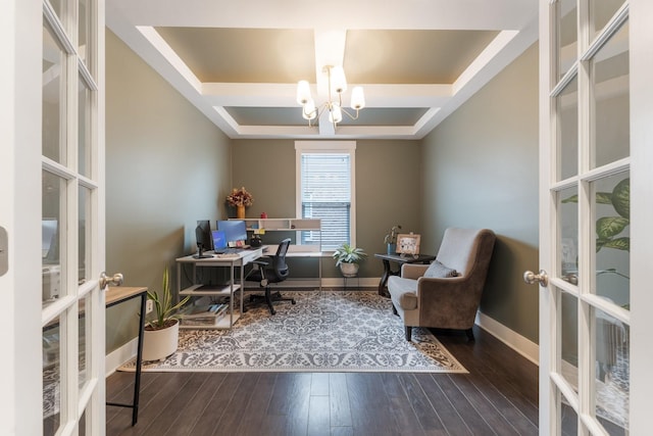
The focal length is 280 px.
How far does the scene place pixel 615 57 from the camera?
2.15 ft

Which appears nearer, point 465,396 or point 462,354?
point 465,396

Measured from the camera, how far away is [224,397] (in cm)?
176

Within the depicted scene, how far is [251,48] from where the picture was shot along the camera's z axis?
7.84 feet

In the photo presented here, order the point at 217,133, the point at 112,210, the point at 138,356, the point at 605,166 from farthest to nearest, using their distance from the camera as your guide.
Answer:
the point at 217,133 > the point at 112,210 > the point at 138,356 > the point at 605,166

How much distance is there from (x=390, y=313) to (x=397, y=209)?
1.91m

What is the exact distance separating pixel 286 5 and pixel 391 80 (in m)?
1.49

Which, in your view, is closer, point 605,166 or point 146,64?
point 605,166

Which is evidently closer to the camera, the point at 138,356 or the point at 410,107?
the point at 138,356

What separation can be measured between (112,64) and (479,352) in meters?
3.61

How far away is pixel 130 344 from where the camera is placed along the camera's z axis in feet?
7.22

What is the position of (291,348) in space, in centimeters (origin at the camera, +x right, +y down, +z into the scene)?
(-30, 113, 239)

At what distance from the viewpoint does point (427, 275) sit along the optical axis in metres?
2.91

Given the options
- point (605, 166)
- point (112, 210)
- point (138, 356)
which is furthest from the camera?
point (112, 210)

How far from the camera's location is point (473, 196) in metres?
3.02

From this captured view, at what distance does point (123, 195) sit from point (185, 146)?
1.12m

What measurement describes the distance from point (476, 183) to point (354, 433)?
257 cm

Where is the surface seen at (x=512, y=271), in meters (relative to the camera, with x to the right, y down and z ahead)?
(1.63, 0.46, 2.42)

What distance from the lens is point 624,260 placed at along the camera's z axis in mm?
643

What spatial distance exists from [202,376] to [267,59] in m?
2.68

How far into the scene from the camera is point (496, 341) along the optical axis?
8.26ft

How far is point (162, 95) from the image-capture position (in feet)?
8.60

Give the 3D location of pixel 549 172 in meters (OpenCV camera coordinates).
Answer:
(0.76, -0.16, 0.95)
